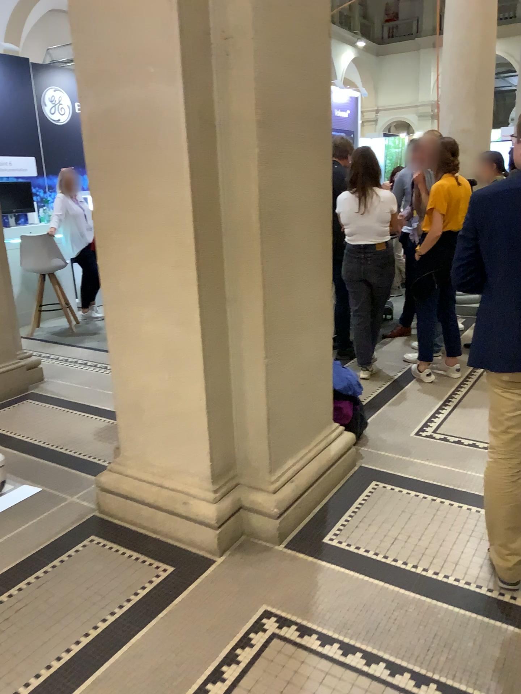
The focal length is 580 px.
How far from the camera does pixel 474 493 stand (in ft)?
9.12

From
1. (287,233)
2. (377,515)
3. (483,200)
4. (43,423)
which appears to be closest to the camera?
(483,200)

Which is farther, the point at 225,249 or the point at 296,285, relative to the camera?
the point at 296,285

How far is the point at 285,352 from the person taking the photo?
253 cm

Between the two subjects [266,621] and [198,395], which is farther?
[198,395]

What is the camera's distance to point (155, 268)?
2.31 metres

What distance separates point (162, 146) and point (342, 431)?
175 cm

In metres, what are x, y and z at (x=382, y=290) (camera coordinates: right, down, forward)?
(0.91, -0.42, 4.37)

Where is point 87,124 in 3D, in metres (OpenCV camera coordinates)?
(-0.70, -0.88, 2.30)

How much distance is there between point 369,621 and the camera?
6.57 ft

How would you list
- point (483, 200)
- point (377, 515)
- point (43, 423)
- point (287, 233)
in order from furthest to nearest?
point (43, 423), point (377, 515), point (287, 233), point (483, 200)

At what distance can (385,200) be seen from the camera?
409 centimetres

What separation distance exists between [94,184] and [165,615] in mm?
1686

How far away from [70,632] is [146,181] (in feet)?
5.44

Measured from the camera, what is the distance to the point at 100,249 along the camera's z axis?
2.45m

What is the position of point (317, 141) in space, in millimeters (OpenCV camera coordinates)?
(245, -896, 2537)

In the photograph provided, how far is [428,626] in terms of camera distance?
6.47 feet

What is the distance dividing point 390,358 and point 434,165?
1647 millimetres

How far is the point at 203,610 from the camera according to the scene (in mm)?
2088

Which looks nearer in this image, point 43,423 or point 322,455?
point 322,455

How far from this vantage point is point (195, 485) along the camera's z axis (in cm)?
247

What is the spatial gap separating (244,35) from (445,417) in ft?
8.26

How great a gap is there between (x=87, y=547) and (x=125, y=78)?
6.28ft
